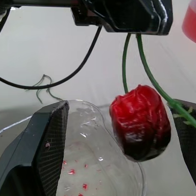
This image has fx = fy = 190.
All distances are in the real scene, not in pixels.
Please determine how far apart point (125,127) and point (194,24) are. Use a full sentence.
A straight line from point (125,127) to point (194,24) would be 47.9 cm long.
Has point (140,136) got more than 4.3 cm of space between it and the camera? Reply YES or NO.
YES
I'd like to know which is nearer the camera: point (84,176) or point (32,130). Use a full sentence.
Out of point (84,176) and point (32,130), closest to the camera is point (32,130).
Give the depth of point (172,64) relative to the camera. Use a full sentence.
Looking through the camera, point (172,64) is about 41.4 cm away.
